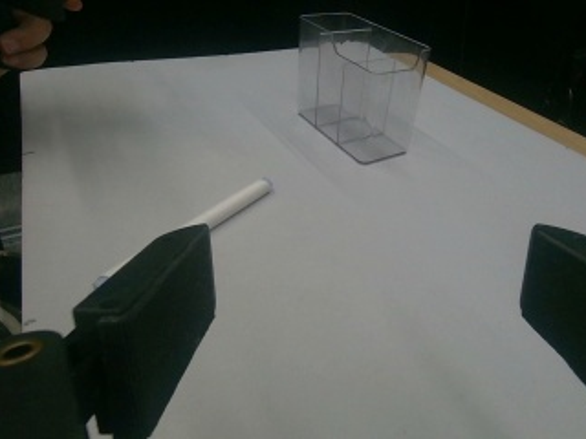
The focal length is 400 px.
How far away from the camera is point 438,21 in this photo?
140.7 cm

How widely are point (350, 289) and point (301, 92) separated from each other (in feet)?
0.83

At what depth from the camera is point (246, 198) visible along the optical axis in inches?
12.02

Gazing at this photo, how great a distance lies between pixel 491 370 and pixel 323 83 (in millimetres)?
285

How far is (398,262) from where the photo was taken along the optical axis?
0.883ft

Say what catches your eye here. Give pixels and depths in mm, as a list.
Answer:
- pen (220, 209): 290 mm
- organizer (359, 86): 333 mm

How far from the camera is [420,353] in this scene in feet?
0.70

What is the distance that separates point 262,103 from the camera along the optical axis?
469 mm

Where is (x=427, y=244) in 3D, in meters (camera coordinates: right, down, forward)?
(0.099, 0.018, 0.287)

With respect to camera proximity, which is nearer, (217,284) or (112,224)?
(217,284)

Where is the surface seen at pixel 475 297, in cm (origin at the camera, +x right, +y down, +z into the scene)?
(11.7, 5.0, 24.7)

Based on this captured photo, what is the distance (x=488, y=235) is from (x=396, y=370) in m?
0.15

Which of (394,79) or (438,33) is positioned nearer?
(394,79)

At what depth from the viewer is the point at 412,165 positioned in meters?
0.37

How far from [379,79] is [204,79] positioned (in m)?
0.27

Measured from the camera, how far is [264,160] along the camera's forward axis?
36.9cm

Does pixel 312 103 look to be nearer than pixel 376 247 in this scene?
No

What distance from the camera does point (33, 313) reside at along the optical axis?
229 mm
